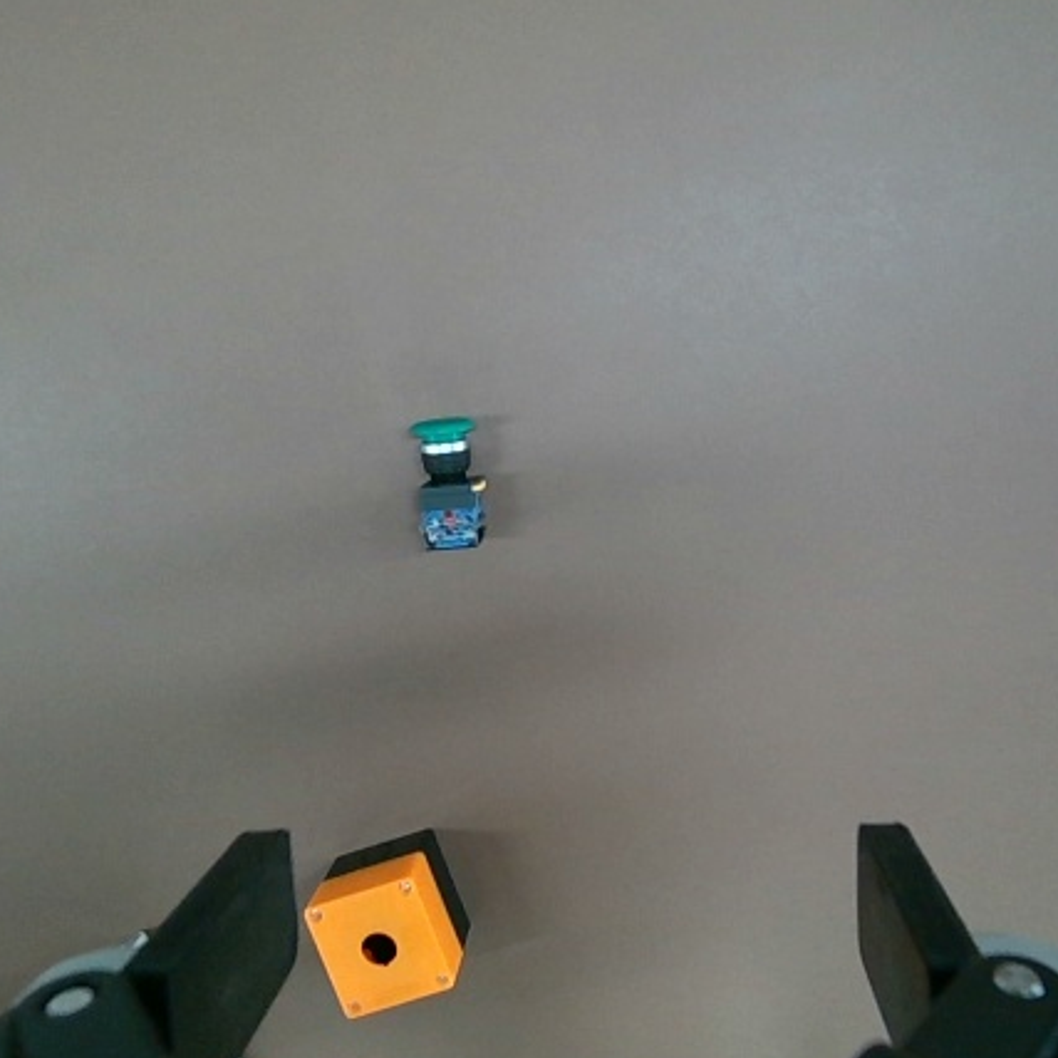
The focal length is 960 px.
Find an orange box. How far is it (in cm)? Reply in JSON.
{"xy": [382, 918], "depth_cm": 58.6}
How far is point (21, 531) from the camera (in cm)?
61.0
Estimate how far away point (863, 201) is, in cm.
58.4
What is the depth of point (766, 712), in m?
0.63
